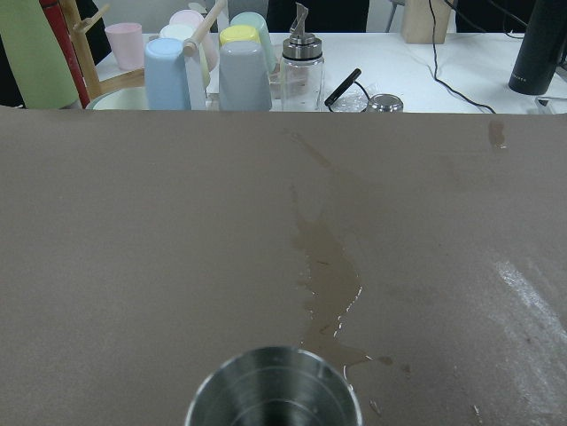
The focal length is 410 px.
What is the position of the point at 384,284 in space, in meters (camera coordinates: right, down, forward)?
(0.072, 0.050, 0.297)

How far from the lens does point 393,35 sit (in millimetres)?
1070

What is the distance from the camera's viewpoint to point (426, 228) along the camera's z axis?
1.124 feet

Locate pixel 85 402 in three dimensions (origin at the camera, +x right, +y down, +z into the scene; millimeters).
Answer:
(-113, 106, 233)

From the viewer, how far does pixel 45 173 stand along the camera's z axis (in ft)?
1.354

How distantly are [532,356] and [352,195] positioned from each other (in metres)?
0.187

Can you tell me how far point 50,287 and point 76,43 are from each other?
0.561 meters

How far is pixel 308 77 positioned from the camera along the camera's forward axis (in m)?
0.536

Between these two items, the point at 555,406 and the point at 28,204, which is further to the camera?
the point at 28,204

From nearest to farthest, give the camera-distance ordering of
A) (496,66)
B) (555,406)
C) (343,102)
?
(555,406) < (343,102) < (496,66)

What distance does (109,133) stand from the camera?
47.3cm

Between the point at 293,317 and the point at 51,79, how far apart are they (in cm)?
48.9

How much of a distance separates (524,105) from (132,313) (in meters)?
0.768

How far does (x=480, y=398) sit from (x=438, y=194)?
19.3 centimetres

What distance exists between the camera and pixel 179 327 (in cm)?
27.1

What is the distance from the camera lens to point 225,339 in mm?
264

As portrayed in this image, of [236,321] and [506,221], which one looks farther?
[506,221]

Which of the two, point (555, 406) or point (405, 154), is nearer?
point (555, 406)

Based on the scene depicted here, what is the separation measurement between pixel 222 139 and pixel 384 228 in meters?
0.214

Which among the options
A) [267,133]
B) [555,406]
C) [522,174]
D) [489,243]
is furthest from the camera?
[267,133]

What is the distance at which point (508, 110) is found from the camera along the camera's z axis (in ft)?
2.422

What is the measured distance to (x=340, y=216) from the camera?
0.356 m

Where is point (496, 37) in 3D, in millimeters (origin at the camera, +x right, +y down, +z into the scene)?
(545, -455, 1053)
